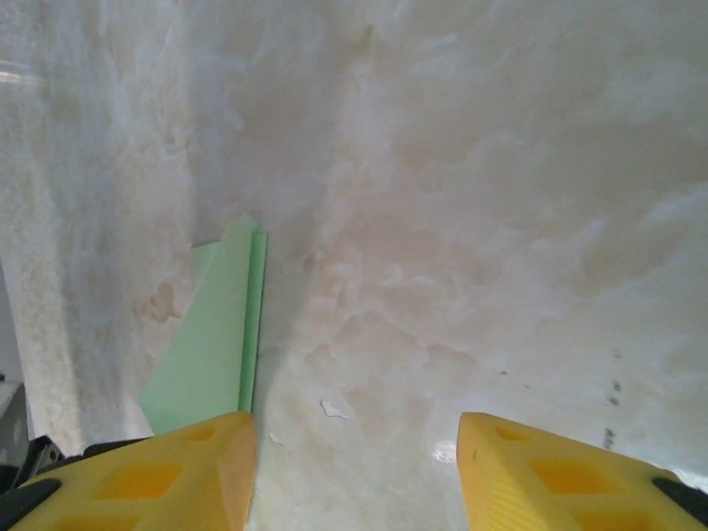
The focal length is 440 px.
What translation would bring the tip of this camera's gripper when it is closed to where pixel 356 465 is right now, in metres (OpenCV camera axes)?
(0.000, 0.051, 0.099)

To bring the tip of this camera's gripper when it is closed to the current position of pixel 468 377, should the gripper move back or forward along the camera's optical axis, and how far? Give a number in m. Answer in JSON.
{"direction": "forward", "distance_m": 0.056}

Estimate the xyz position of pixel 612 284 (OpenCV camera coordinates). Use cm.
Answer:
(7.0, 0.4, 11.7)

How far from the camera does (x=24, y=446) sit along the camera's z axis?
20.9cm

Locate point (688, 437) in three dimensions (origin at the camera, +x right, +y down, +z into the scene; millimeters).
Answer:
(85, 43, 110)

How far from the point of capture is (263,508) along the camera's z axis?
0.248 m

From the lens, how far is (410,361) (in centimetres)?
16.5

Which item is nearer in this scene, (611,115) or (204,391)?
(611,115)

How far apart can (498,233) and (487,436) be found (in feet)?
0.245

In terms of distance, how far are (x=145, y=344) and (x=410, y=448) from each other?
0.240 metres

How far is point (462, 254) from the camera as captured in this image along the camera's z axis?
0.475 feet

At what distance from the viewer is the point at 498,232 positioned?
136 millimetres

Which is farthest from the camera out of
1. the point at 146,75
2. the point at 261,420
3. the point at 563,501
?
the point at 146,75

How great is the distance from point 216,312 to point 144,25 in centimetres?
18.5

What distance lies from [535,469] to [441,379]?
0.087 metres

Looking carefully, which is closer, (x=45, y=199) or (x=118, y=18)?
(x=118, y=18)

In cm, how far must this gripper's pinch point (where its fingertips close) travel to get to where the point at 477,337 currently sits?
6.7

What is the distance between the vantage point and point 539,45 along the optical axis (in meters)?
0.121

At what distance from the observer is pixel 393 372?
0.171m

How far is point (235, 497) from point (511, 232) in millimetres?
103

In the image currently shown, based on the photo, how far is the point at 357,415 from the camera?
0.616ft

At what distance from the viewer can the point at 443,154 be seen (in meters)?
0.145

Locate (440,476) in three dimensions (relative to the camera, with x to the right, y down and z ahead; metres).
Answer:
(0.033, 0.077, 0.163)

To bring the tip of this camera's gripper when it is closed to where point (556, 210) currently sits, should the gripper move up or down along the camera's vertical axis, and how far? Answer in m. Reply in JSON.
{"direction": "up", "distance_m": 0.052}

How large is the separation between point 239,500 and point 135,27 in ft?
0.983

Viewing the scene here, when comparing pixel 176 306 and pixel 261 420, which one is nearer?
pixel 261 420

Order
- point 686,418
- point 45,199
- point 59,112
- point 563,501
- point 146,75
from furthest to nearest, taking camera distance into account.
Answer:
point 45,199 > point 59,112 > point 146,75 > point 686,418 > point 563,501
